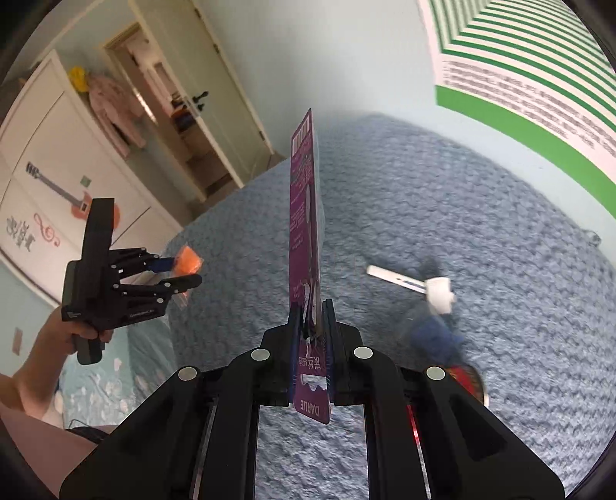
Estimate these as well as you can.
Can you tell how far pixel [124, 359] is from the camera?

It's 76.8 cm away.

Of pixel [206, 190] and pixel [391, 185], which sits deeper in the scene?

Pixel [206, 190] is farther.

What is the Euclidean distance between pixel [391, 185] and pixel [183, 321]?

My estimate is 43.4 cm.

